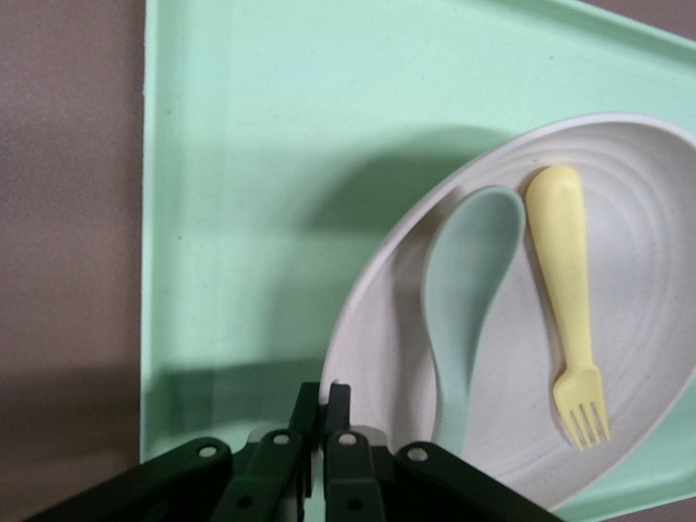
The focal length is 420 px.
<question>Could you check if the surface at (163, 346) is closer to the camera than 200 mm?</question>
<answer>yes</answer>
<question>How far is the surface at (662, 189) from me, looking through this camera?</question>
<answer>approximately 17 cm</answer>
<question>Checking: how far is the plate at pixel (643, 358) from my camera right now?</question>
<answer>approximately 21 cm</answer>
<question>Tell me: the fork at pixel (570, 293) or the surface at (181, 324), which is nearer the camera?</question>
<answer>the surface at (181, 324)</answer>
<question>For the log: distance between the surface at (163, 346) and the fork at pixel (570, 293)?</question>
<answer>approximately 17 cm</answer>
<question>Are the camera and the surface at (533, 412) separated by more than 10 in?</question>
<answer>no</answer>
